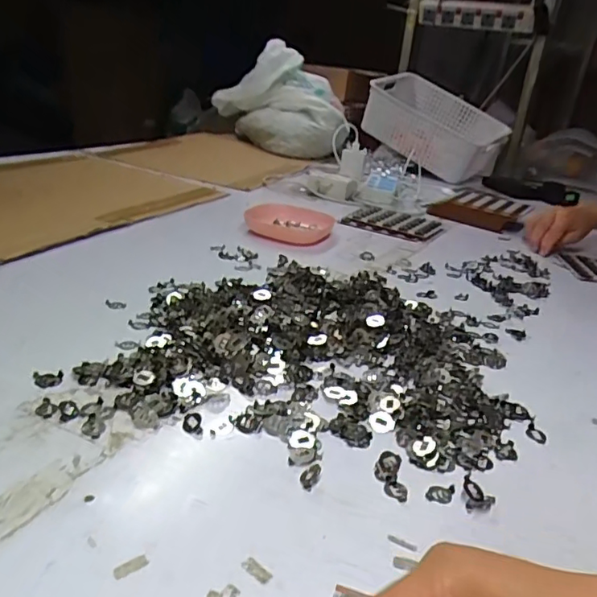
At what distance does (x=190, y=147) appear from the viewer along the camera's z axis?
159.7 centimetres

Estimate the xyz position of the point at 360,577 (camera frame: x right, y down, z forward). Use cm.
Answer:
(3.6, 16.2, 31.3)

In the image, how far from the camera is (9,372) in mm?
467

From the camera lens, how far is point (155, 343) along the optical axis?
1.686ft

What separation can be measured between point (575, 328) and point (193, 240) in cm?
52.5

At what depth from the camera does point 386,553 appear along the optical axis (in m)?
0.330

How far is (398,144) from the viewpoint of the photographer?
1.613 meters

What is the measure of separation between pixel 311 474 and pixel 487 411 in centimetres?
18.3

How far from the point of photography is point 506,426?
45.7 cm

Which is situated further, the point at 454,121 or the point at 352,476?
the point at 454,121

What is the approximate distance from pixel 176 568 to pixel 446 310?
457 mm

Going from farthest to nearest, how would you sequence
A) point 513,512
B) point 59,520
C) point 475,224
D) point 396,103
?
point 396,103, point 475,224, point 513,512, point 59,520

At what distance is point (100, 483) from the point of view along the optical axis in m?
0.357

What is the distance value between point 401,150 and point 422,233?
74.1 centimetres

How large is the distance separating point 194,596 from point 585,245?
38.63 inches

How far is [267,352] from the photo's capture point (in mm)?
512

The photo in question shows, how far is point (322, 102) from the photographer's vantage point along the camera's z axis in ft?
5.314

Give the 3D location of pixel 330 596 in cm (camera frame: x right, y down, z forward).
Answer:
(1.7, 16.4, 29.6)

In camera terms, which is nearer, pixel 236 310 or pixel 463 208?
pixel 236 310

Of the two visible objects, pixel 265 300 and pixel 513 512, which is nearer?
pixel 513 512

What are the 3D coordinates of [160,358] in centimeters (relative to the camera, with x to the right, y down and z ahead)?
(-12.4, 5.4, 48.3)

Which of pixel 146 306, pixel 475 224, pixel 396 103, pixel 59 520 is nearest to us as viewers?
pixel 59 520

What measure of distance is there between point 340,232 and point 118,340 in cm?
50.4
